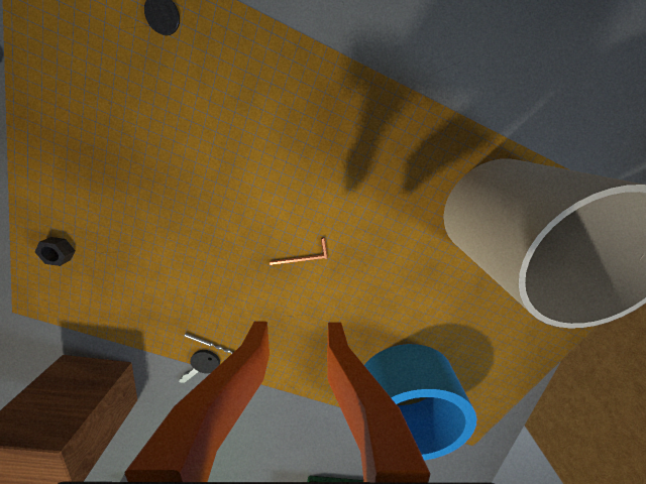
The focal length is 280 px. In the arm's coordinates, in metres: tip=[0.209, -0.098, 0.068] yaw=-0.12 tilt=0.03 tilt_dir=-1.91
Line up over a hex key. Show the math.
Hex key: at (307, 257)
Going straight down, the gripper lands at: (307, 258)
Gap right in the image ~ 0.000 m
Gap up in the image ~ 0.001 m
Image right, in the arm's axes = (cos(yaw), sin(yaw)) = (cos(-0.12), sin(-0.12)) = (0.993, -0.120)
Image up, in the arm's axes = (-sin(yaw), cos(yaw)) = (0.120, 0.993)
Move = gap right * image right + gap up * image up = 0.000 * (0.993, -0.120) + 0.001 * (0.120, 0.993) = (0.000, 0.001) m
Goal = tip + move = (0.209, -0.098) + (0.000, 0.001) = (0.209, -0.097) m
Length of the move = sqrt(0.000**2 + 0.001**2) = 0.001 m
Lined up already (within 0.02 m)? 0.001 < 0.02, so yes
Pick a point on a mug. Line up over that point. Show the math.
Mug: at (572, 256)
Going straight down, the gripper lands at: (307, 258)
Gap right in the image ~ 0.170 m
Gap up in the image ~ 0.026 m
Image right, in the arm's axes = (cos(yaw), sin(yaw)) = (cos(-0.12), sin(-0.12)) = (0.993, -0.120)
Image up, in the arm's axes = (-sin(yaw), cos(yaw)) = (0.120, 0.993)
Move = gap right * image right + gap up * image up = 0.170 * (0.993, -0.120) + 0.026 * (0.120, 0.993) = (0.172, 0.005) m
Goal = tip + move = (0.209, -0.098) + (0.172, 0.005) = (0.381, -0.093) m
Length of the move = sqrt(0.172**2 + 0.005**2) = 0.172 m
Lined up already (within 0.02 m)? 0.172 >= 0.02, so no
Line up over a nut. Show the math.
Nut: at (50, 254)
Going straight down, the gripper lands at: (307, 258)
Gap right in the image ~ -0.203 m
Gap up in the image ~ 0.002 m
Image right, in the arm's axes = (cos(yaw), sin(yaw)) = (cos(-0.12), sin(-0.12)) = (0.993, -0.120)
Image up, in the arm's axes = (-sin(yaw), cos(yaw)) = (0.120, 0.993)
Move = gap right * image right + gap up * image up = -0.203 * (0.993, -0.120) + 0.002 * (0.120, 0.993) = (-0.201, 0.026) m
Goal = tip + move = (0.209, -0.098) + (-0.201, 0.026) = (0.008, -0.072) m
Length of the move = sqrt((-0.201)**2 + 0.026**2) = 0.203 m
Lined up already (within 0.02 m)? 0.203 >= 0.02, so no
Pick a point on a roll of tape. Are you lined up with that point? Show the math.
Roll of tape: at (426, 379)
Going straight down, the gripper lands at: (307, 258)
Gap right in the image ~ 0.097 m
Gap up in the image ~ -0.090 m
Image right, in the arm's axes = (cos(yaw), sin(yaw)) = (cos(-0.12), sin(-0.12)) = (0.993, -0.120)
Image up, in the arm's axes = (-sin(yaw), cos(yaw)) = (0.120, 0.993)
Move = gap right * image right + gap up * image up = 0.097 * (0.993, -0.120) + (-0.090) * (0.120, 0.993) = (0.086, -0.101) m
Goal = tip + move = (0.209, -0.098) + (0.086, -0.101) = (0.295, -0.199) m
Length of the move = sqrt(0.086**2 + (-0.101)**2) = 0.133 m
Lined up (within 0.02 m)? 0.133 >= 0.02, so no
